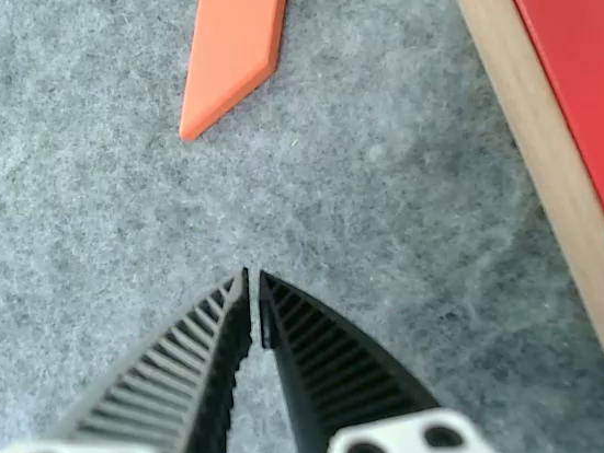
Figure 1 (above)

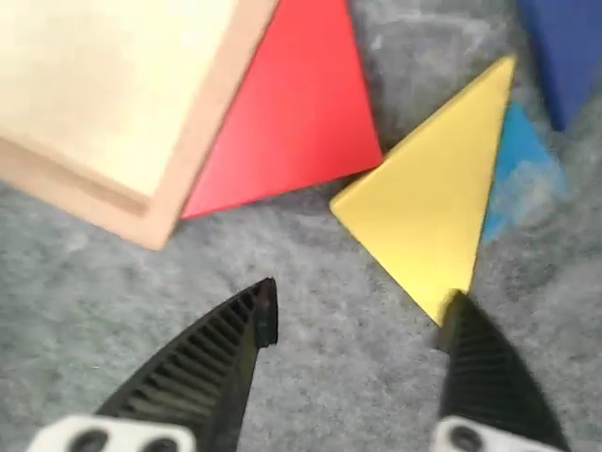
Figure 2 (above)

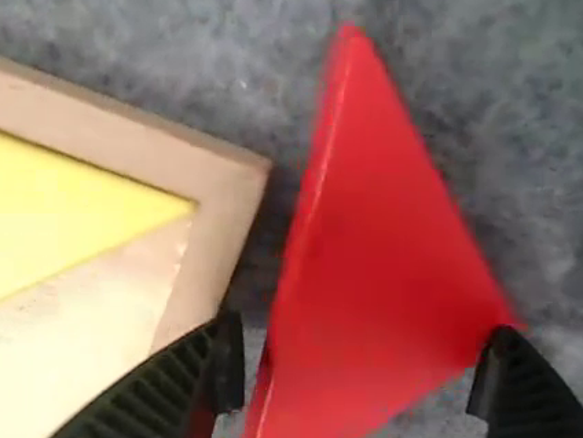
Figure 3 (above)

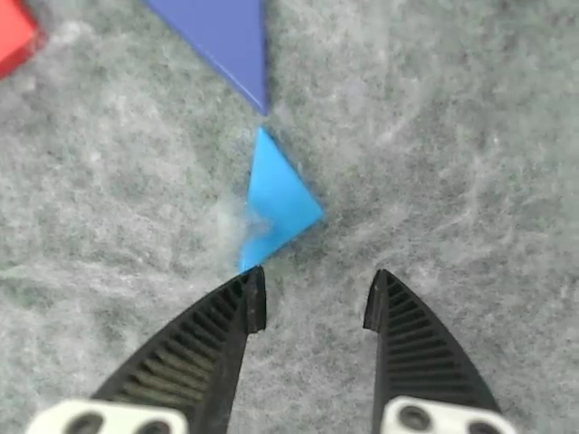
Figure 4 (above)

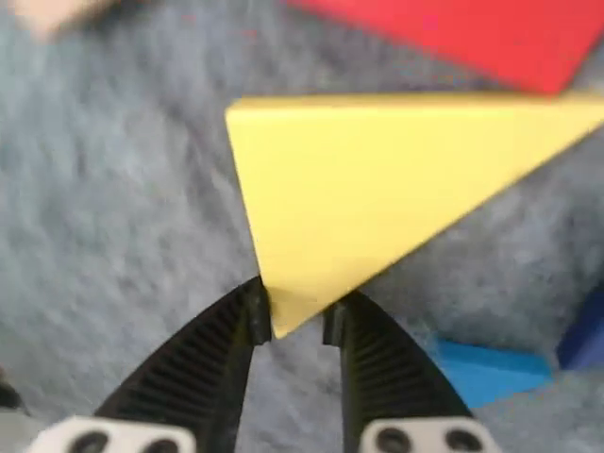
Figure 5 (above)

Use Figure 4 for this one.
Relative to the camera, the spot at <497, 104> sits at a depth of 13.3 cm.
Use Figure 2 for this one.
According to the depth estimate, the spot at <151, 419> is 7.7 cm from the camera.
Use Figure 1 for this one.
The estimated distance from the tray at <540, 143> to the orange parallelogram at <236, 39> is 8.7 cm.
